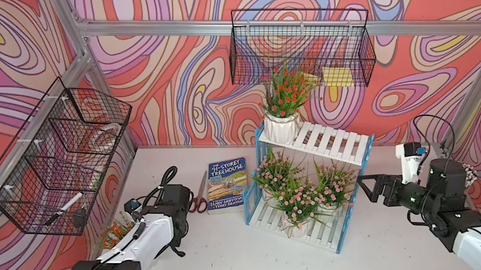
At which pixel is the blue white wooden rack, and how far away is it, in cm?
(304, 190), 88.2 cm
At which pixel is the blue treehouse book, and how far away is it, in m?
(228, 190), 1.067 m
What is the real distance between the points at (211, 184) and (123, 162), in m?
0.385
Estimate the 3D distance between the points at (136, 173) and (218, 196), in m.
0.332
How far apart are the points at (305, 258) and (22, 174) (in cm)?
70.5
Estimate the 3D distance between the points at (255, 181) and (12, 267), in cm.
58.5
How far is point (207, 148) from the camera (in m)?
1.242
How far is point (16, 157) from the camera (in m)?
0.687
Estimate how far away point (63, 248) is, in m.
0.876
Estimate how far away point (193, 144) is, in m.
1.261
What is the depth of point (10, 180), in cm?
64.8
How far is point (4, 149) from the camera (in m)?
0.640
